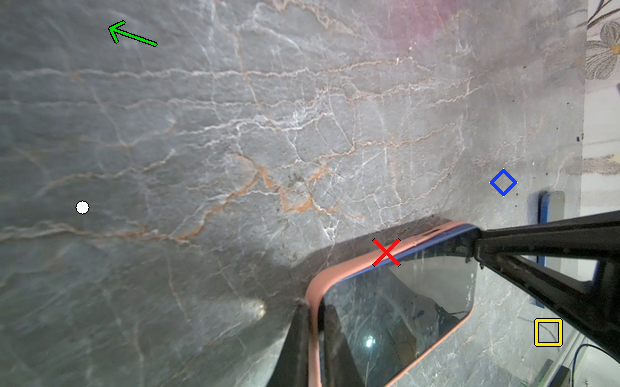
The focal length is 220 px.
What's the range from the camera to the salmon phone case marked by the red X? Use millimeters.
120 mm.
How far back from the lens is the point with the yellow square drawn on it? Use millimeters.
332 mm.
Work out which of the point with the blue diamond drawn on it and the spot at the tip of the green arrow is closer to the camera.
The spot at the tip of the green arrow.
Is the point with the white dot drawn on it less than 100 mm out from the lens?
Yes.
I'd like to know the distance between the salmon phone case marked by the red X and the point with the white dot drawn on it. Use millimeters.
124 mm.
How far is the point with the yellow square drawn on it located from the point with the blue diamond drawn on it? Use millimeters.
289 mm.
